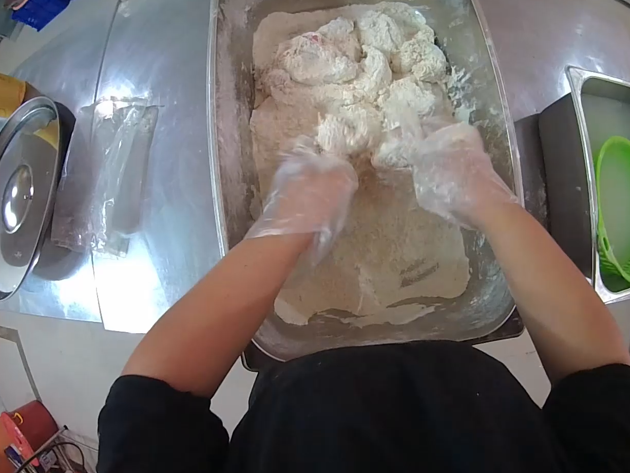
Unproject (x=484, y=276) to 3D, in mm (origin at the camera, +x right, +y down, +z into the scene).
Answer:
(221, 51, 371)

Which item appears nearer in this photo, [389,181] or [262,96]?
[389,181]

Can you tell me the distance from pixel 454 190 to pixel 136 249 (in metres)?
0.486

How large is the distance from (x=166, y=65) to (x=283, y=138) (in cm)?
29.8

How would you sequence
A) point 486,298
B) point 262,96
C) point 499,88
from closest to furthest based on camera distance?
point 499,88 < point 486,298 < point 262,96

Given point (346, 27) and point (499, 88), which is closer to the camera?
point (499, 88)

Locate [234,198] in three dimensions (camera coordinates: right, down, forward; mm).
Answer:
(-88, -41, 337)

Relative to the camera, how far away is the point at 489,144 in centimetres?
31.8

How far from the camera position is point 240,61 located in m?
0.371

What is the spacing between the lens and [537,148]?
41.7 cm

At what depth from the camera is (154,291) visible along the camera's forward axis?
47.8cm

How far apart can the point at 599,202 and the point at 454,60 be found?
0.900 feet

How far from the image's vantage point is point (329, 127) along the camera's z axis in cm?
30.9

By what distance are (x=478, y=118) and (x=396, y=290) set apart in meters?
0.262

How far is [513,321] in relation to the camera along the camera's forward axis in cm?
28.7

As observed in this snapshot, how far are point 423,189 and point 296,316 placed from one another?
0.807ft

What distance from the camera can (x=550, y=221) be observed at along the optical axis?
16.20 inches

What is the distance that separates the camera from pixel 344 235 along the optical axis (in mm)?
433

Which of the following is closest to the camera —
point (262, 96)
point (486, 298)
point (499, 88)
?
point (499, 88)

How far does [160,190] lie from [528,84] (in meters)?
0.634

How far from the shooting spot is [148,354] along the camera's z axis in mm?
221

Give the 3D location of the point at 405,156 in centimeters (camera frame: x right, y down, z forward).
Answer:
(9.2, -8.4, 31.4)
